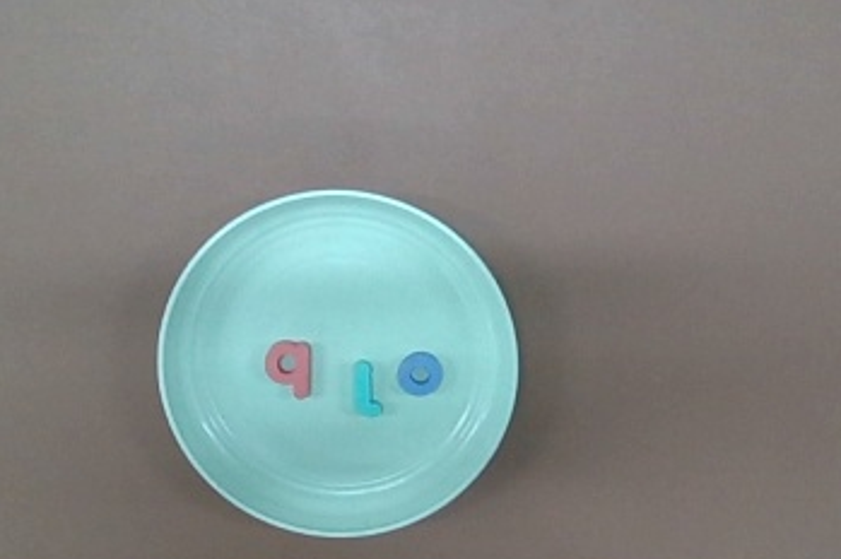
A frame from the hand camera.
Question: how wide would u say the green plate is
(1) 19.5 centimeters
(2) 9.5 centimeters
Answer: 1

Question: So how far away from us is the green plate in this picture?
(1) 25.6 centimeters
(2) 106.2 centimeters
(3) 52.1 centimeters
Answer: 3

